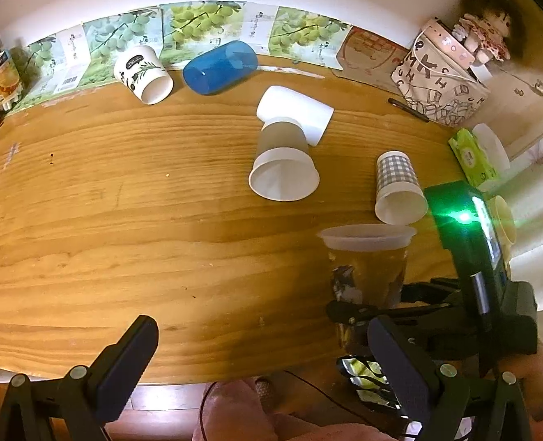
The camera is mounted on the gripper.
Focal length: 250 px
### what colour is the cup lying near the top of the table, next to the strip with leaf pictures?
the cup there is blue.

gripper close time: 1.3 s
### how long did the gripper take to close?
1.3 s

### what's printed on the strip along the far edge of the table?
green and reddish leaves or plants

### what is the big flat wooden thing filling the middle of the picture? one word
table

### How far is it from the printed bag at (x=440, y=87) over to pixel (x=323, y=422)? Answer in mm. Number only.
1249

